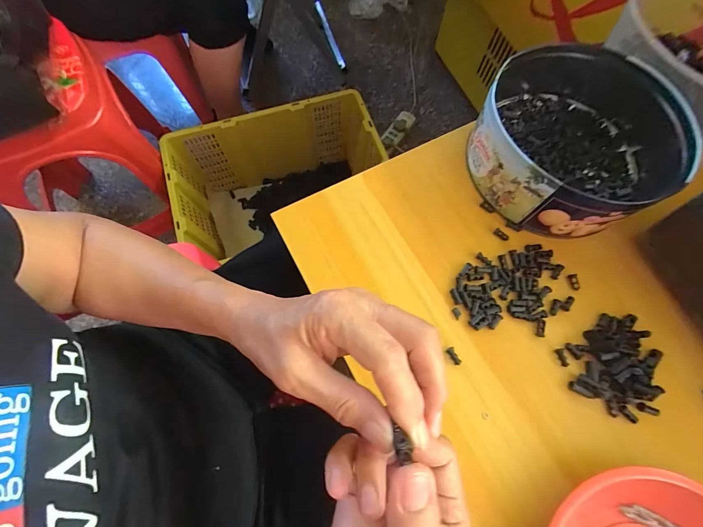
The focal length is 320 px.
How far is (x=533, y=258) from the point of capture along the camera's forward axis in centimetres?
33.0

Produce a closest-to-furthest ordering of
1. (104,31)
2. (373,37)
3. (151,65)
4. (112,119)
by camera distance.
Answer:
1. (112,119)
2. (104,31)
3. (151,65)
4. (373,37)

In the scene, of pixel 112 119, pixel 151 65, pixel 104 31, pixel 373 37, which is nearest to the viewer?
pixel 112 119

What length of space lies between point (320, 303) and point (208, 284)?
0.114 m

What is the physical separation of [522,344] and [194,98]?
3.225 feet

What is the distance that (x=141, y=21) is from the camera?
2.149 feet

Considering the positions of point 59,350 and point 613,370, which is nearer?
point 59,350

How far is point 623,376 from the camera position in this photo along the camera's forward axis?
0.284 meters

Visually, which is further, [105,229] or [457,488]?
[105,229]

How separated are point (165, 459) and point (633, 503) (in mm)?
383

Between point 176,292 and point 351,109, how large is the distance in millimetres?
676

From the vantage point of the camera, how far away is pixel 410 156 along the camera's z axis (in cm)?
37.1

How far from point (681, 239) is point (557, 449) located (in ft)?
0.721

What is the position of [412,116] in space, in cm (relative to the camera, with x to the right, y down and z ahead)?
(19.5, -46.9, 101.6)

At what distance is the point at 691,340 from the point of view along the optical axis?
0.301 metres

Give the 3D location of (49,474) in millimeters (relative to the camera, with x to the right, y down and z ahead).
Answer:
(-157, 110, 165)

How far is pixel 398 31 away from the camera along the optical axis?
113.3 cm

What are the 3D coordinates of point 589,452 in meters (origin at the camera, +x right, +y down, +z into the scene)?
(0.207, 0.165, 0.278)

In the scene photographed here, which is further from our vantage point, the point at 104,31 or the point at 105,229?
the point at 104,31

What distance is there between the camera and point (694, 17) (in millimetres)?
443

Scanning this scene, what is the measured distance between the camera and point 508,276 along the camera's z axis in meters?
0.323

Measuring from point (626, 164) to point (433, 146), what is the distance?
0.215 metres

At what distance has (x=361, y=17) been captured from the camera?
44.12 inches
